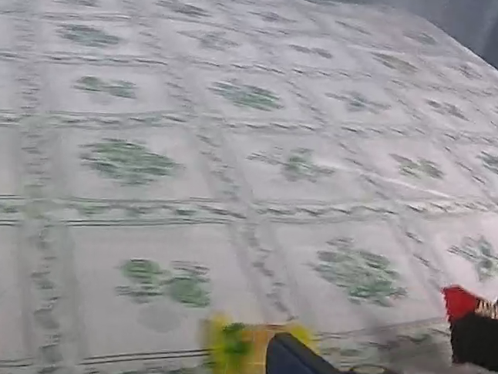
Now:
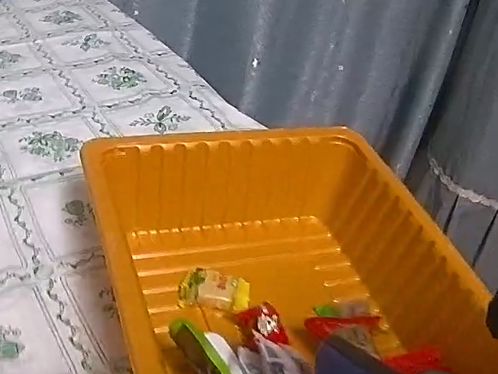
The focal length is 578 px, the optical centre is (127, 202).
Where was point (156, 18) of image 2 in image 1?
hidden
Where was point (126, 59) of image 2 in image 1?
out of view
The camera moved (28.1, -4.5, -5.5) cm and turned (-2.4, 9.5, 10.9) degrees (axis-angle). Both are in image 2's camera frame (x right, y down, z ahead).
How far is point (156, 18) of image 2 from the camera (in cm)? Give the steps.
In image 1: hidden, so can't triangulate
Estimated depth ≈ 97.2 cm
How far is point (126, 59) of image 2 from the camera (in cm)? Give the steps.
In image 1: out of view, so can't triangulate
Estimated depth ≈ 60.7 cm
